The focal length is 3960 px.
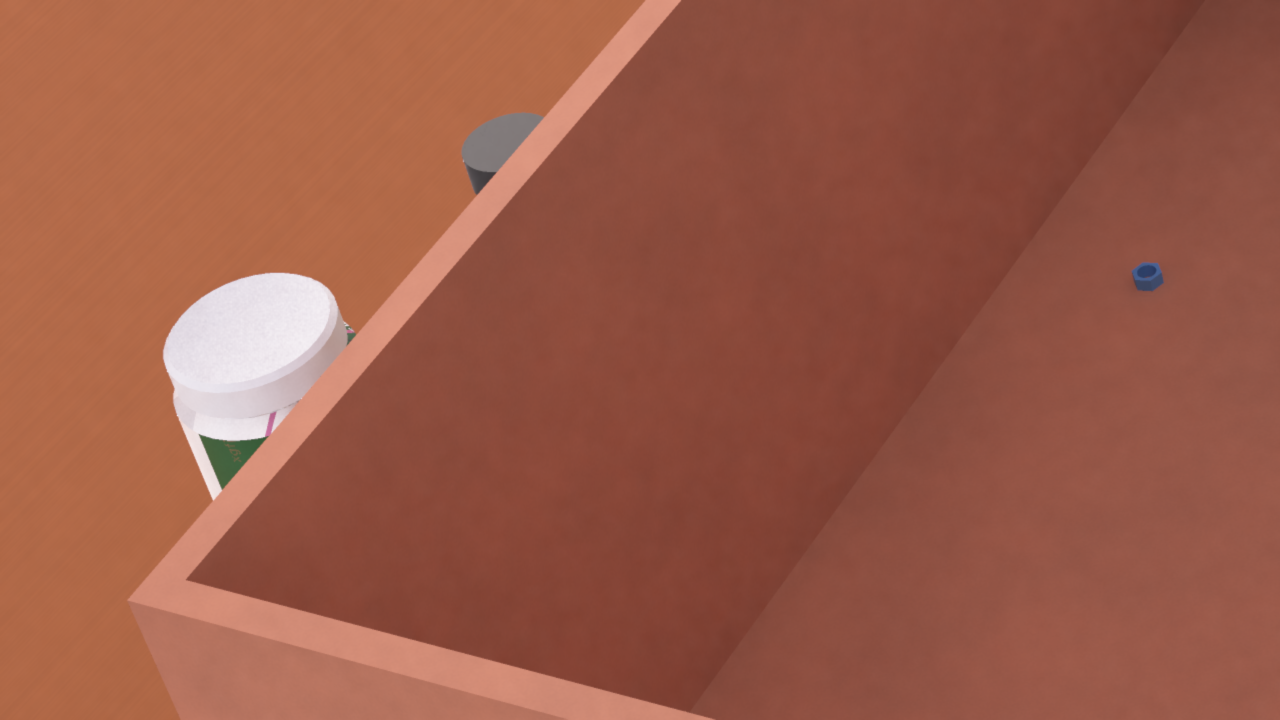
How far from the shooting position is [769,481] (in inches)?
51.33

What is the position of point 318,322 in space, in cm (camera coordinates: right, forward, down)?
(-10.2, 126.0, -1.2)

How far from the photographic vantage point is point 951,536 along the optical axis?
1320 millimetres

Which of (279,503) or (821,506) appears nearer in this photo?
(279,503)

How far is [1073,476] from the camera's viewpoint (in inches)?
52.28

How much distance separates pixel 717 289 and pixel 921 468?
132 mm

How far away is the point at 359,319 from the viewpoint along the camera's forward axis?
1938mm

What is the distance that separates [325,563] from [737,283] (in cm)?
21.4

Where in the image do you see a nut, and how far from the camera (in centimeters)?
[1146,272], 139.7 centimeters

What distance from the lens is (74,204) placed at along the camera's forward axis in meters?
1.76

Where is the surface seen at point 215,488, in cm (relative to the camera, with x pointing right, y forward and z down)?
(-13.8, 128.3, 4.2)

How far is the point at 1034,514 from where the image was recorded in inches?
51.90

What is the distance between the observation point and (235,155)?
1.84m

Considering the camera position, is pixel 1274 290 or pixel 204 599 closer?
pixel 204 599

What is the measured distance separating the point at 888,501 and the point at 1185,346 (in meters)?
0.12

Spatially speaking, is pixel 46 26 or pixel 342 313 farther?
pixel 342 313

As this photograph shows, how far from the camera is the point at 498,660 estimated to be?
1188 millimetres

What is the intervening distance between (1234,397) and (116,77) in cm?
62.4
